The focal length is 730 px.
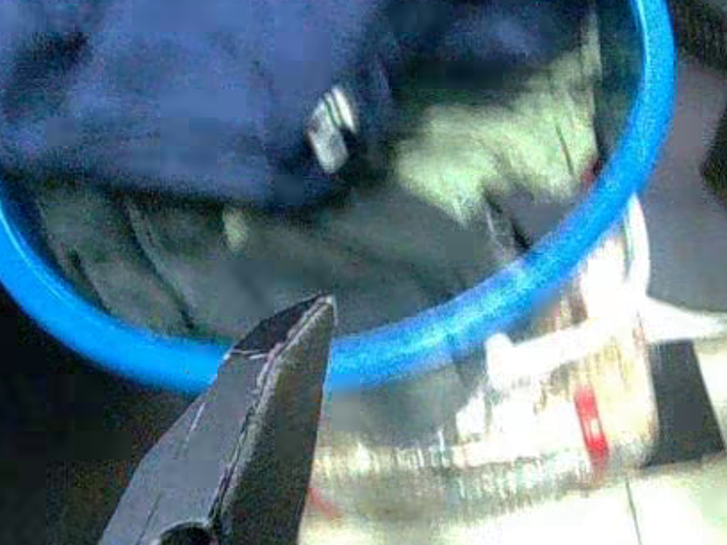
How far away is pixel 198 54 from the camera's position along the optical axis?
0.302 m

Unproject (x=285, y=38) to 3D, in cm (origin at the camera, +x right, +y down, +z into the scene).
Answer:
(-3.0, -9.3, 28.8)

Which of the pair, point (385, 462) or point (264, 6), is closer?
point (264, 6)

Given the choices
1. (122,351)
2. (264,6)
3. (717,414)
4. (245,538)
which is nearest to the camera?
(245,538)

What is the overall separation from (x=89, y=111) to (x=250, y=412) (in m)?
0.236

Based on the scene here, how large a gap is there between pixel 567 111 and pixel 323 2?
15.9cm

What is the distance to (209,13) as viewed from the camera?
313 millimetres

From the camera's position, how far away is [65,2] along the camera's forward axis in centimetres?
32.5

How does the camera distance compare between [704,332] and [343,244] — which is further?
[704,332]

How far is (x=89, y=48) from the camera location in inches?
11.79

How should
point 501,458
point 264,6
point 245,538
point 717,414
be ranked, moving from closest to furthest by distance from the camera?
point 245,538
point 264,6
point 501,458
point 717,414

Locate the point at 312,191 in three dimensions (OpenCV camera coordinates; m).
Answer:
(-0.019, -0.032, 0.288)

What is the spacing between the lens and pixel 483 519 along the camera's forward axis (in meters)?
0.764

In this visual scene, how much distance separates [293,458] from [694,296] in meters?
0.780

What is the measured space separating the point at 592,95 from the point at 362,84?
0.159 m

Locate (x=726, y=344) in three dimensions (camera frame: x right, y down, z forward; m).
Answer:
(0.419, 0.085, 0.802)

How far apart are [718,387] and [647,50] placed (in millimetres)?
608

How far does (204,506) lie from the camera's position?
0.237ft

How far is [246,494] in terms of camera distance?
0.079 meters

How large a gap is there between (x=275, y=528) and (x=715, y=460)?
2.575ft

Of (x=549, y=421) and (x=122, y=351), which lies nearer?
(x=122, y=351)

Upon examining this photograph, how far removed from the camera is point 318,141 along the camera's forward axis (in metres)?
0.269

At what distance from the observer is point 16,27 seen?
0.285 m
